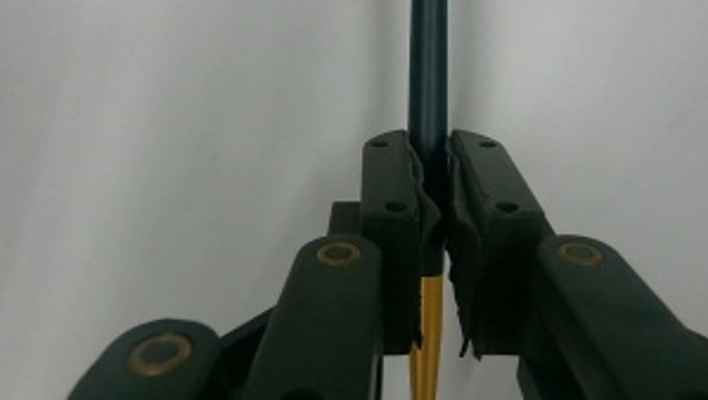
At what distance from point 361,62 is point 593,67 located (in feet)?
0.183

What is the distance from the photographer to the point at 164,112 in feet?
0.420

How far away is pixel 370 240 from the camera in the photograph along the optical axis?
79mm

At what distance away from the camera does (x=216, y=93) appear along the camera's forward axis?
4.98 inches

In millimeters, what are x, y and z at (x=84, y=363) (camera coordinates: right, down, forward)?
(-70, 42, 138)

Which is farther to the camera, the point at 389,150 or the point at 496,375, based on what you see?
the point at 496,375

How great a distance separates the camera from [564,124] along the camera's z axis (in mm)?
121

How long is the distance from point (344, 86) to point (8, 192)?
8.8 centimetres

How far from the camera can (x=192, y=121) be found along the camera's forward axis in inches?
5.03

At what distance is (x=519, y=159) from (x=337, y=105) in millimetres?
46

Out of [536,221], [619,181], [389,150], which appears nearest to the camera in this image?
[536,221]

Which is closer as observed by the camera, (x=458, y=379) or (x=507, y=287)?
(x=507, y=287)

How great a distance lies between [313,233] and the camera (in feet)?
0.423

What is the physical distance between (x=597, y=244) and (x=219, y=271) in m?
0.092

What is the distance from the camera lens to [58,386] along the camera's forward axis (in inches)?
5.48

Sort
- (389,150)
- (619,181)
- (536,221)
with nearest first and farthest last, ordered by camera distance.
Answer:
(536,221)
(389,150)
(619,181)

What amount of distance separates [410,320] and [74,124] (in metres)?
0.098

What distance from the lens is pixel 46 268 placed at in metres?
0.135

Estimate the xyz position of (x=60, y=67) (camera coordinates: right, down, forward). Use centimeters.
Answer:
(-7.1, -3.2, 12.9)

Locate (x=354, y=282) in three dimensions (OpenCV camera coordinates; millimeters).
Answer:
(0, 11, 69)

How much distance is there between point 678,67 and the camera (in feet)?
0.385

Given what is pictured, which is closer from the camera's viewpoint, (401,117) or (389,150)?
(389,150)

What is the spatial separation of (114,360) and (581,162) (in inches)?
4.22
